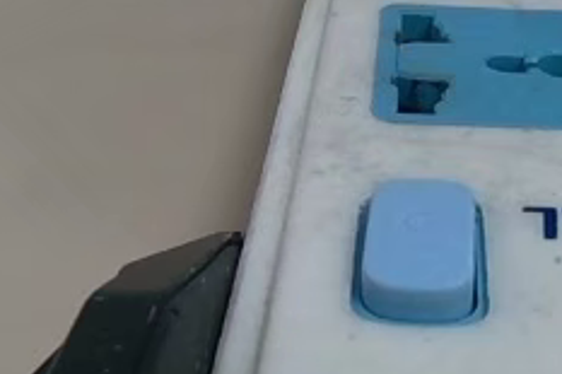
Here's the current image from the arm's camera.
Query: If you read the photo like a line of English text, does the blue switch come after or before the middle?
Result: After.
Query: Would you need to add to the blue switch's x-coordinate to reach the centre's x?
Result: No.
